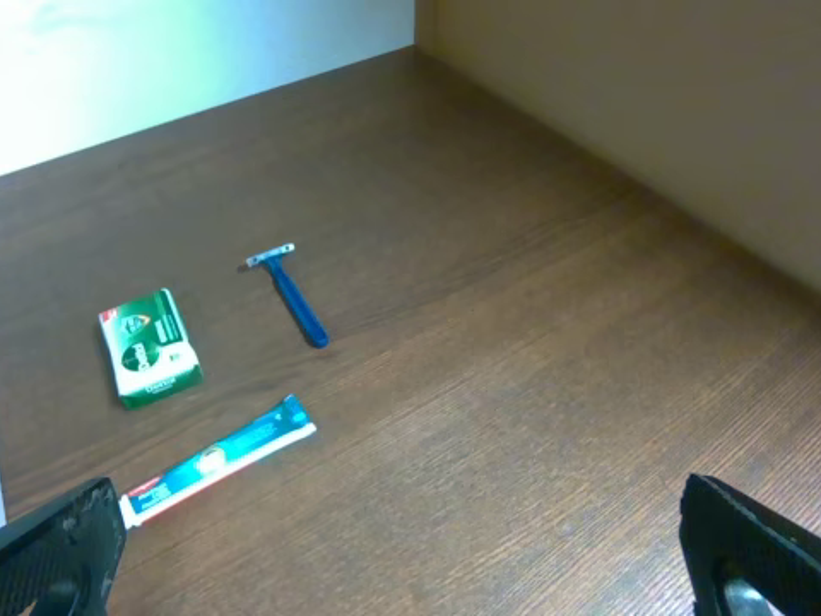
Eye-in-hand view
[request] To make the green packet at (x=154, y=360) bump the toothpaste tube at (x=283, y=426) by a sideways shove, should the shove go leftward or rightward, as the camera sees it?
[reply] rightward
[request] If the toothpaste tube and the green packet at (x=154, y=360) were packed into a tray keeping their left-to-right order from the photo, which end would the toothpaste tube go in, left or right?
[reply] right
